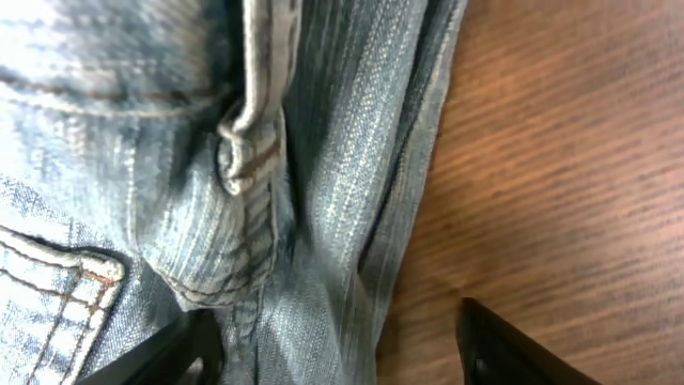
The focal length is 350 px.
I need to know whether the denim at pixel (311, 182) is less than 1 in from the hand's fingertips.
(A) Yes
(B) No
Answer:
B
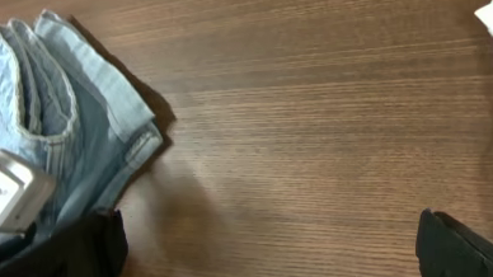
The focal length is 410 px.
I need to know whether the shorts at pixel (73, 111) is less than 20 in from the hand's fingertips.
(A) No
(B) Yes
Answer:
B
